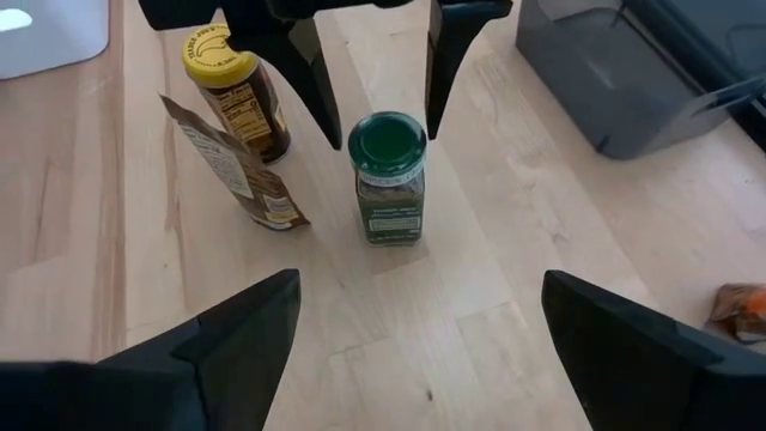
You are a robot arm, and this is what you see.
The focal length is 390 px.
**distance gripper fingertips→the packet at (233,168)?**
7.2 inches

